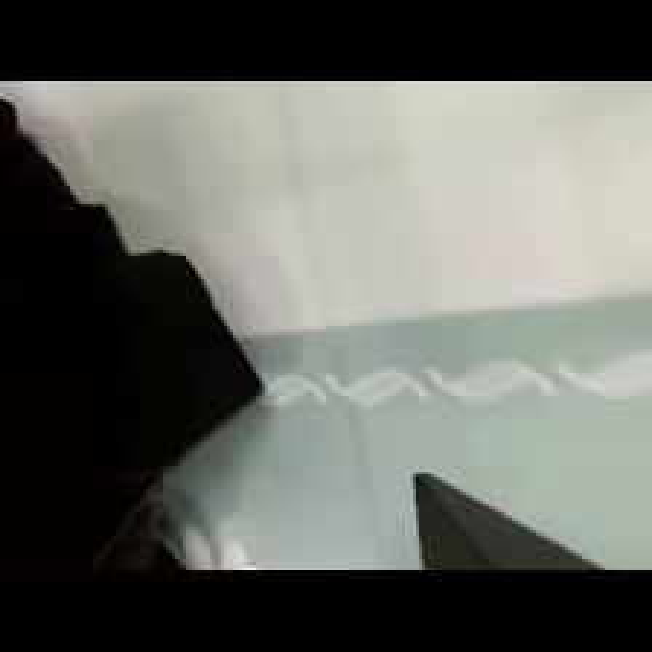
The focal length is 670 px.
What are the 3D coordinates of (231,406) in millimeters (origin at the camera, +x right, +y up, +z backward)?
(-19, -16, -239)

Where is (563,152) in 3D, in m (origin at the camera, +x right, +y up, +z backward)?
(0.070, 0.052, -0.167)

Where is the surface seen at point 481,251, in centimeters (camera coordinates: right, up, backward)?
(5.5, 3.1, -18.5)

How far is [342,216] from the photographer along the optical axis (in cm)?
20.6

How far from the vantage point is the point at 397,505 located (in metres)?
0.22

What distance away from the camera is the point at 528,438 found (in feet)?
0.63

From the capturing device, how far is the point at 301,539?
0.829 ft

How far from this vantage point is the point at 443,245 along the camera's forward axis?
0.19m

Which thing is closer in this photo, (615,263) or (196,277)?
(615,263)

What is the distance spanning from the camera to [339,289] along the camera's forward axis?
21.4cm

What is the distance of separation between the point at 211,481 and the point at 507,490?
0.397ft

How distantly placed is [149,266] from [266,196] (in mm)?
57

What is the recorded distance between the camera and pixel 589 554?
0.19m

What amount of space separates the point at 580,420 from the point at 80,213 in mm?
194

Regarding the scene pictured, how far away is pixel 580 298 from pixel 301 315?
0.288 ft

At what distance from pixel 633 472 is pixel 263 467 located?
126 mm

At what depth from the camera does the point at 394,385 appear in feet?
0.69

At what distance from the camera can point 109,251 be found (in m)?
0.26

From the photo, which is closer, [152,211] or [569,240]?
[569,240]

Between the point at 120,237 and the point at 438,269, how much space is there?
130mm
